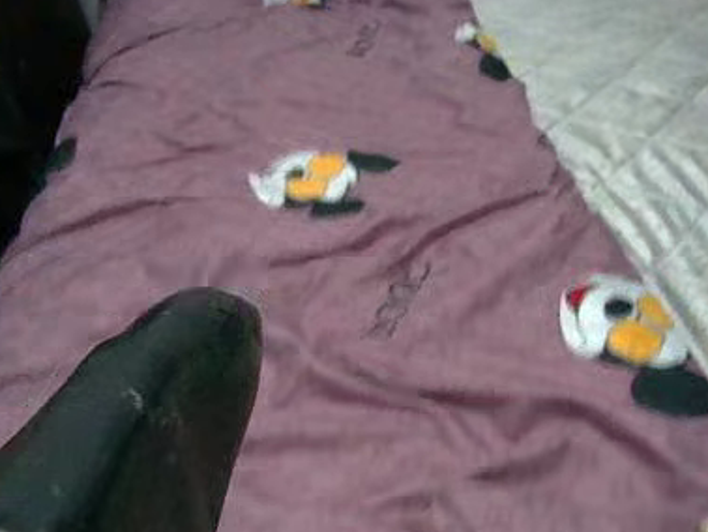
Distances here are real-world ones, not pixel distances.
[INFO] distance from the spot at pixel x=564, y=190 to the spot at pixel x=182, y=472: 599 millimeters
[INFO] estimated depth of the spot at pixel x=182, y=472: 78 millimeters
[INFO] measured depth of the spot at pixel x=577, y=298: 522 millimeters
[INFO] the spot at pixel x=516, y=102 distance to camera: 773 millimeters
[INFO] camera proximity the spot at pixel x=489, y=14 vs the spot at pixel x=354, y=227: the spot at pixel x=354, y=227
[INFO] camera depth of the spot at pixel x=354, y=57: 901 millimeters
